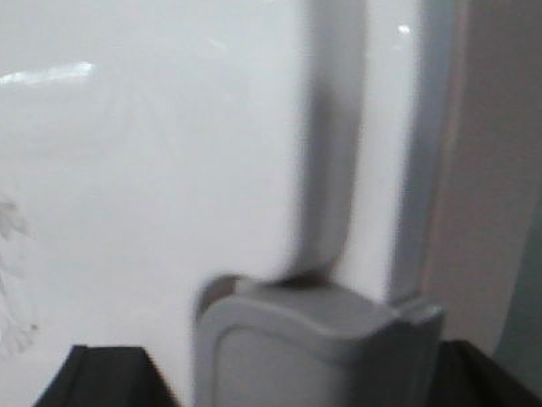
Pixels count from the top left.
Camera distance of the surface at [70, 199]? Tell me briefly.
From the viewpoint of this photo, the surface at [70, 199] is 119mm away.

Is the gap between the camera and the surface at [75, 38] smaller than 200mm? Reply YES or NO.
YES.

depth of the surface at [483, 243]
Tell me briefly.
The camera sees the surface at [483, 243] at a depth of 97mm.

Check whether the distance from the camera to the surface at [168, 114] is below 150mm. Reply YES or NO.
YES.

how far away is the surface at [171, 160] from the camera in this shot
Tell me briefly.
Measured from the camera, the surface at [171, 160] is 98mm away.

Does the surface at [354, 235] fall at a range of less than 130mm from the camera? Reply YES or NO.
YES.

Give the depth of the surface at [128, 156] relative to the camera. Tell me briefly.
Seen from the camera, the surface at [128, 156] lies at a depth of 104mm.

